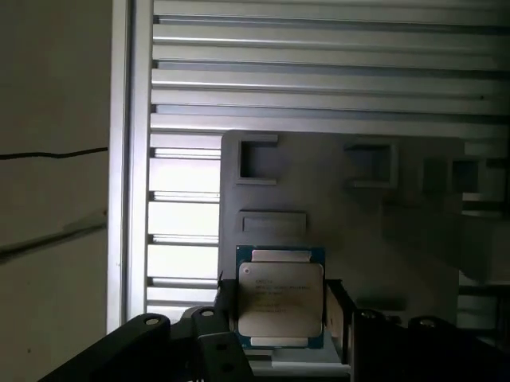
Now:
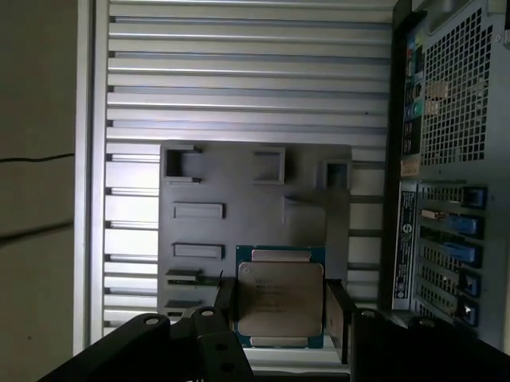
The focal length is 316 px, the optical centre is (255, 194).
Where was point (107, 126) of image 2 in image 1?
[150, 113]
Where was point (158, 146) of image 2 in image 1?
[218, 137]
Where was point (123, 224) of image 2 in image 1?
[171, 239]
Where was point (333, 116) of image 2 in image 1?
[441, 101]
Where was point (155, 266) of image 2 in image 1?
[213, 292]
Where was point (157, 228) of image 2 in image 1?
[217, 243]
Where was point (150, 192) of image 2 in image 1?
[207, 197]
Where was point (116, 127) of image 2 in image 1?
[163, 114]
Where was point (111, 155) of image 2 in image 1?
[155, 150]
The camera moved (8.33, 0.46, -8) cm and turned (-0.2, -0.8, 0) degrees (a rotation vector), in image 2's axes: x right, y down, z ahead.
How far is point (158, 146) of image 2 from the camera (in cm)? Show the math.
Same point in image 1: (218, 137)
Lens distortion: small
Corrected for the turn = (218, 137) rotated by (0.2, 0.8, 0) degrees = (222, 136)
Disparity in x = 222 − 158 = 64 px
Pixels from centre = 222 − 255 = -33 px
Depth = (focal length × move right − pixels from centre × move ahead) / disparity = (316 × 8.33 − (-33) × (-8)) / 64 = (2632.28 − 264) / 64 = 2368.28 / 64 = 37.0 cm
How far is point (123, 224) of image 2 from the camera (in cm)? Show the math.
Same point in image 1: (171, 239)
Lens distortion: small
Corrected for the turn = (171, 239) rotated by (0.2, 0.8, 0) degrees = (176, 238)
Disparity in x = 176 − 123 = 53 px
Pixels from centre = 176 − 255 = -79 px
Depth = (focal length × move right − pixels from centre × move ahead) / disparity = (316 × 8.33 − (-79) × (-8)) / 53 = (2632.28 − 632) / 53 = 2000.28 / 53 = 37.7 cm
